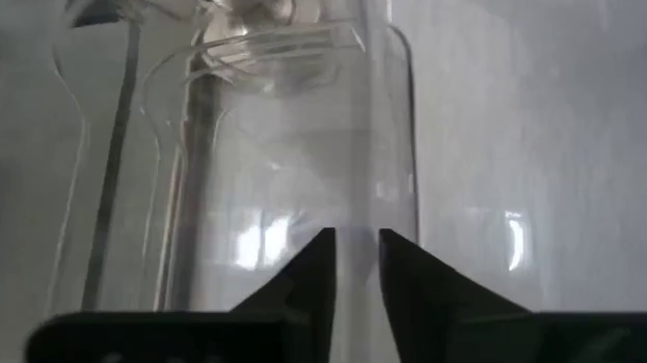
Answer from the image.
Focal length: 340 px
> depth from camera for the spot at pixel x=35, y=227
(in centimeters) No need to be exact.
roughly 41 centimeters
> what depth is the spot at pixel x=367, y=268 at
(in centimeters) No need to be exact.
roughly 28 centimeters
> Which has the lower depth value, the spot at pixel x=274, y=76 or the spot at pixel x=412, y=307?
the spot at pixel x=412, y=307
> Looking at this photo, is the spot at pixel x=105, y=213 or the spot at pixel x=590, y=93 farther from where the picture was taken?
the spot at pixel x=105, y=213
